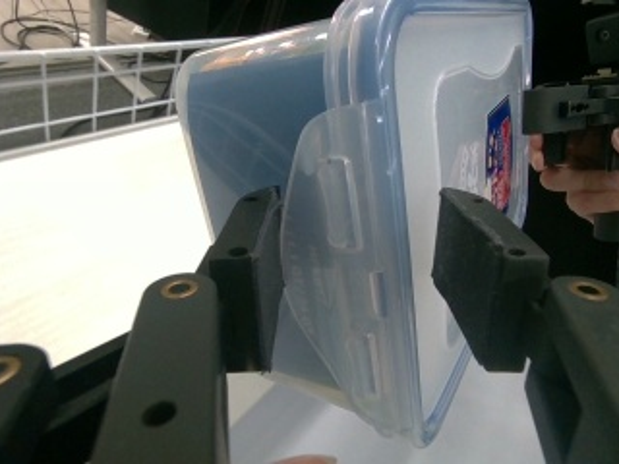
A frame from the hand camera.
Tell me: the spot at (x=347, y=374) or the spot at (x=229, y=341), which is nearer the camera?
a: the spot at (x=347, y=374)
b: the spot at (x=229, y=341)
=> b: the spot at (x=229, y=341)
Measure how far the spot at (x=347, y=374) and the spot at (x=498, y=223) are from each other.
a: 75.1 centimeters
b: 7.7 centimeters
c: 16.5 centimeters
d: 35.2 centimeters
=> b: 7.7 centimeters
The spot at (x=550, y=287) further away than the spot at (x=569, y=97)?
a: No
b: Yes
=> a: No
Tell me the distance from the camera to the spot at (x=498, y=223).
a: 4.5 centimeters
b: 9.1 centimeters
c: 18.8 centimeters
d: 2.2 centimeters
=> b: 9.1 centimeters
Checking: how far is the spot at (x=498, y=385) from my camera right now?
a: 17.2 centimeters
b: 29.0 centimeters
c: 48.9 centimeters
=> c: 48.9 centimeters
The spot at (x=442, y=165) from the spot at (x=550, y=287), distance?
a: 8.4 centimeters
b: 17.7 centimeters
=> a: 8.4 centimeters
